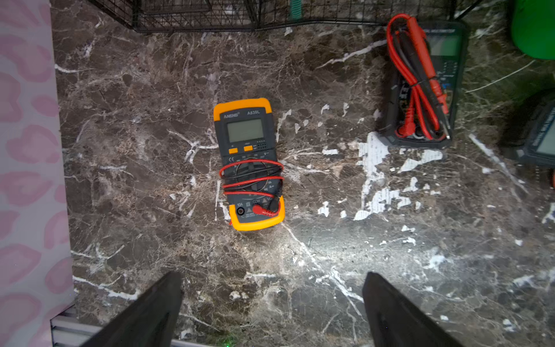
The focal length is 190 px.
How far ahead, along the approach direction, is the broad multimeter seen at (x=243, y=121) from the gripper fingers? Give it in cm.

Approx. 16 centimetres.

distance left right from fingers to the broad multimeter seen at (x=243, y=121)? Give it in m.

0.03 metres left.

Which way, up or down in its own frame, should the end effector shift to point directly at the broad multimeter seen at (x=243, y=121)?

Up.

